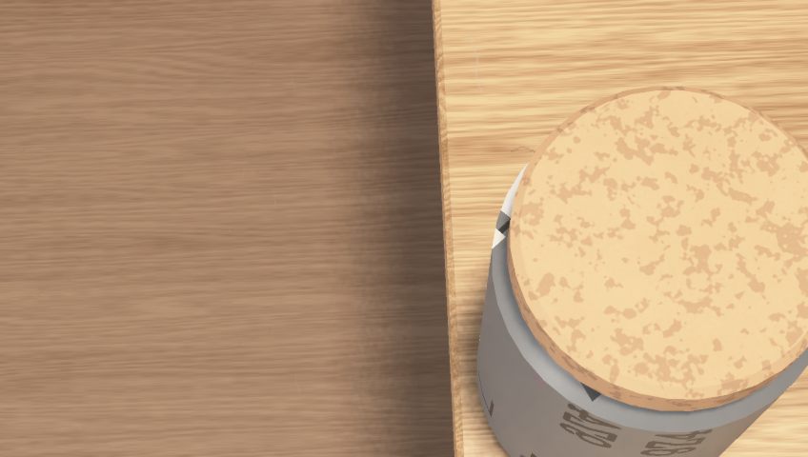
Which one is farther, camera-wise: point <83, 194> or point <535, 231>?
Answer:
Point <83, 194>.
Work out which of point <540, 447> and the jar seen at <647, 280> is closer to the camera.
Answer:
The jar seen at <647, 280>.
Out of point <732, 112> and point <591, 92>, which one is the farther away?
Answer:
Point <591, 92>.
